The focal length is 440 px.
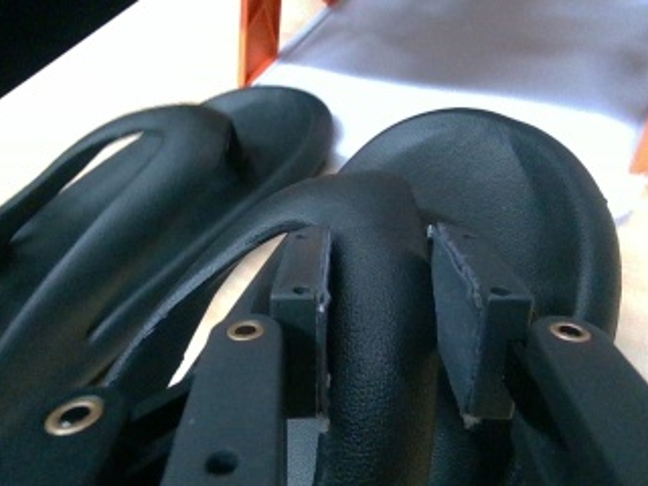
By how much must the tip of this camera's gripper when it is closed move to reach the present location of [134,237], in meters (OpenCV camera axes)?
(-0.087, -0.008, 0.064)

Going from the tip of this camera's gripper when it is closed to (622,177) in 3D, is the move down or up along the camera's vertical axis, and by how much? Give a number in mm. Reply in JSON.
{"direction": "up", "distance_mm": 34}

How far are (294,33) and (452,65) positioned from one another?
14.7cm

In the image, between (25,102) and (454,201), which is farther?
(25,102)

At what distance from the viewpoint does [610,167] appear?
7.17 inches

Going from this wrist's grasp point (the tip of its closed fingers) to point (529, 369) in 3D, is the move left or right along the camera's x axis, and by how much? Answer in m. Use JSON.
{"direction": "right", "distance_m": 0.019}

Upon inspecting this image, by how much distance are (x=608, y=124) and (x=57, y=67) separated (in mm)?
476

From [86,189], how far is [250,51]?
14.1cm

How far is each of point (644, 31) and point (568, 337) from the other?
246 mm

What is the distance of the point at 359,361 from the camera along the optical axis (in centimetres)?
8.6

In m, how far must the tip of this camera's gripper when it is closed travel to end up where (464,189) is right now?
0.062

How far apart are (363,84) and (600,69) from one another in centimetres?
12.8

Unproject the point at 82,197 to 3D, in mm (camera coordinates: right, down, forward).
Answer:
(-122, -23, 224)

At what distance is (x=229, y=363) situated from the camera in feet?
0.205

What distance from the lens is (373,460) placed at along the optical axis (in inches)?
3.11

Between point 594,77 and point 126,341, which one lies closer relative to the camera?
point 126,341

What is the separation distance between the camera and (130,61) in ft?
1.322

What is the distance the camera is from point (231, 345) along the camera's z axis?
67 millimetres

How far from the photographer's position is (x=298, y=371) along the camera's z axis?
74mm

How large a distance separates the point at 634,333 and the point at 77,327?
0.681 feet

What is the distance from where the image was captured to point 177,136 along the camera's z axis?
0.187 metres

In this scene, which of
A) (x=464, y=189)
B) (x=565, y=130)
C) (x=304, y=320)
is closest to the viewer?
(x=304, y=320)

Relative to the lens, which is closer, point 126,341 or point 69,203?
point 126,341

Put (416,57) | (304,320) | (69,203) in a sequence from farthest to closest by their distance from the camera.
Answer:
(416,57), (69,203), (304,320)

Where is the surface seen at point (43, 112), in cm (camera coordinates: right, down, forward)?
(-24.3, -11.4, 38.7)

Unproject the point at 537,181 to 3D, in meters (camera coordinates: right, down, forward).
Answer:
(0.069, -0.020, 0.139)

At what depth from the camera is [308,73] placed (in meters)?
0.293
